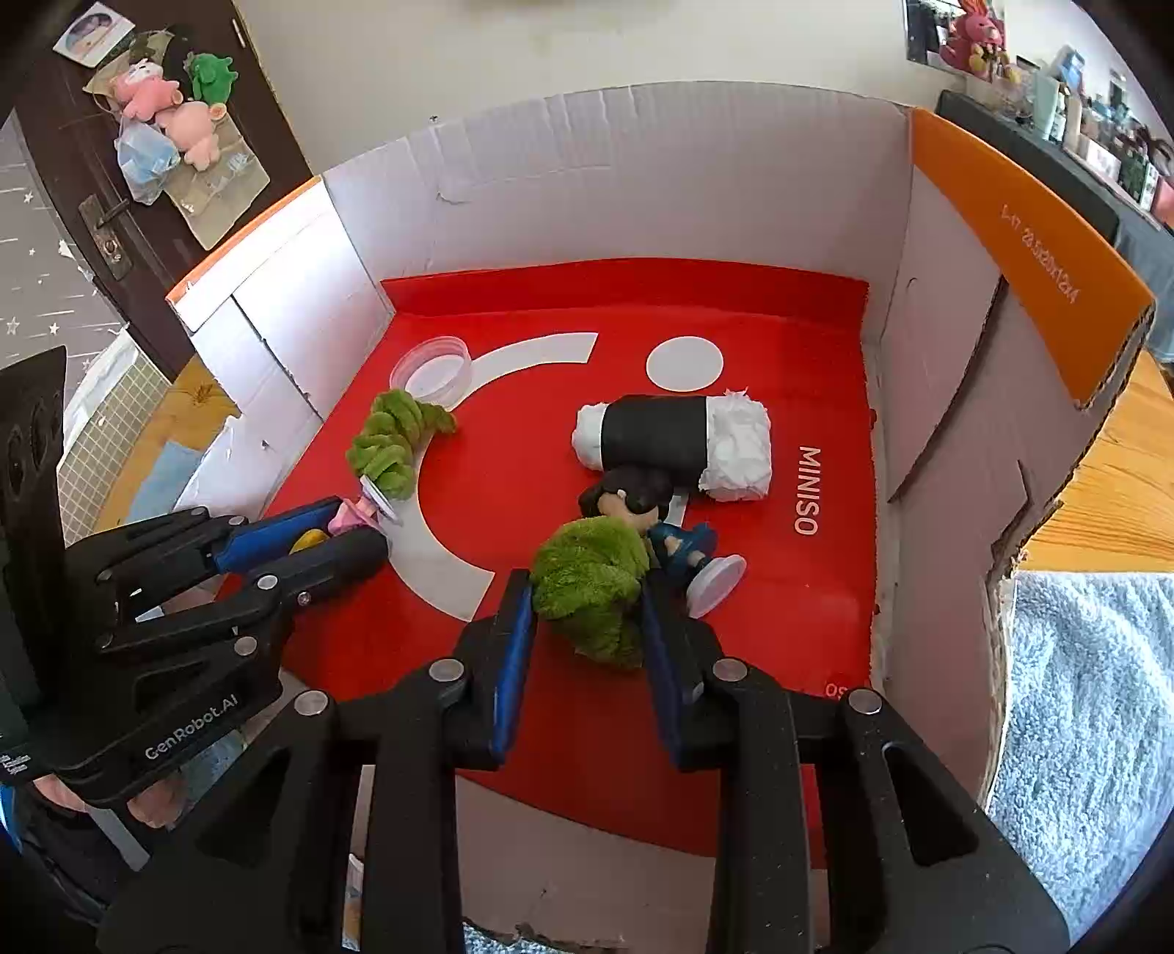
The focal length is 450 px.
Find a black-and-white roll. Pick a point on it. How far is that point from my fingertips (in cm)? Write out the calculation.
Where the fingertips would meet: pixel (587, 595), depth ≈ 12.9 cm
Black-and-white roll: pixel (711, 445), depth ≈ 12.4 cm
Forward = object depth - fingertip depth = 12.4 - 12.9 = -0.5 cm
Right of the fingertips ≈ 3.5 cm
Down from the fingertips ≈ -4.3 cm
Total distance = √(forward² + right² + down²) = √((-0.5)² + 3.5² + (-4.3)²) = 5.6 cm
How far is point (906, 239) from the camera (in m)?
0.11
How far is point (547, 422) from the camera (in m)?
0.17
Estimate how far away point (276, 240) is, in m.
0.15
